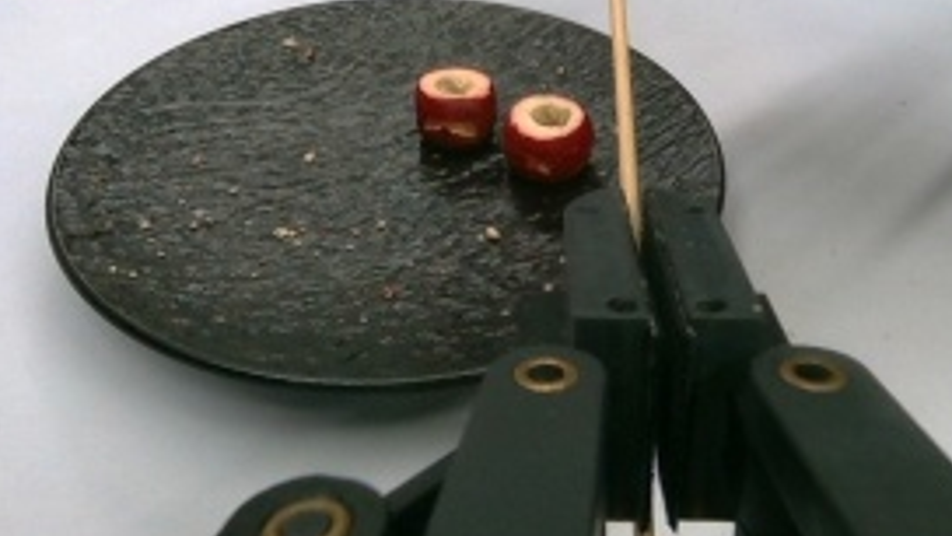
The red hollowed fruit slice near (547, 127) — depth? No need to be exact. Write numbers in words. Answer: Two hundred fifty-seven millimetres.
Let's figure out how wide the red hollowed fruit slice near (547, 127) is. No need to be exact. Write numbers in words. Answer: Twenty-nine millimetres.
